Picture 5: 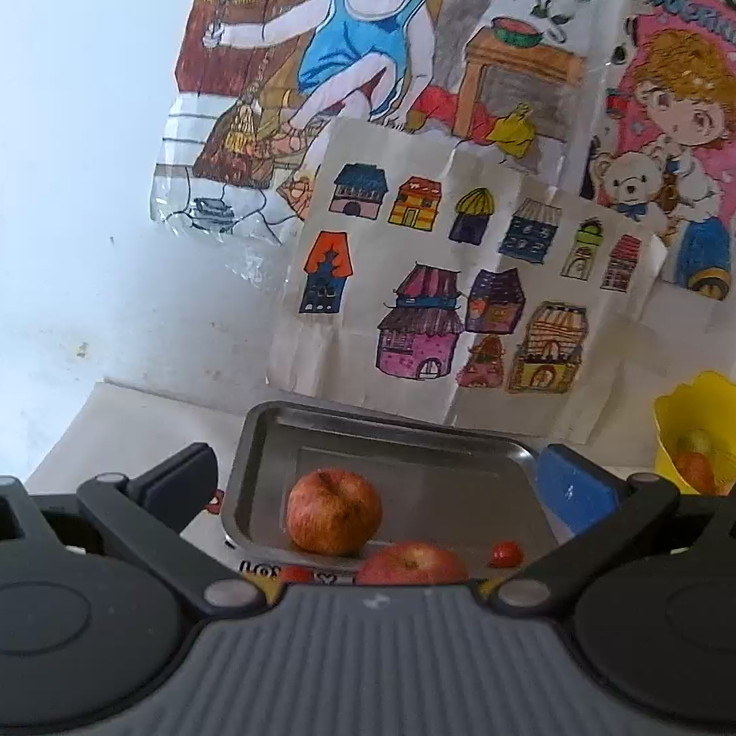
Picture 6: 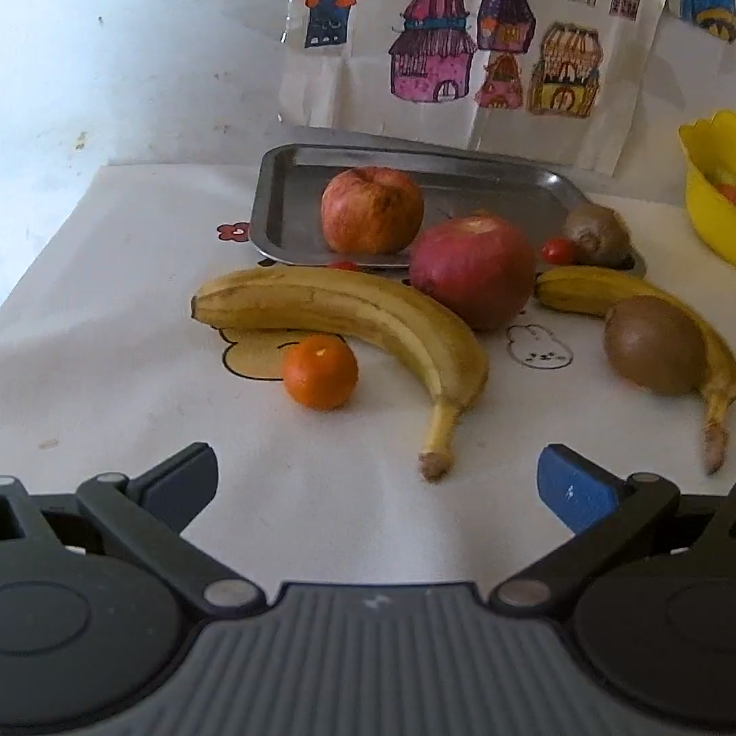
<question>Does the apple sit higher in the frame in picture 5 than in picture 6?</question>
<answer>no</answer>
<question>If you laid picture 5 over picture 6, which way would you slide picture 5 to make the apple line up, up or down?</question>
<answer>up</answer>
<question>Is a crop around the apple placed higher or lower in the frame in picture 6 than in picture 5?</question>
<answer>higher</answer>
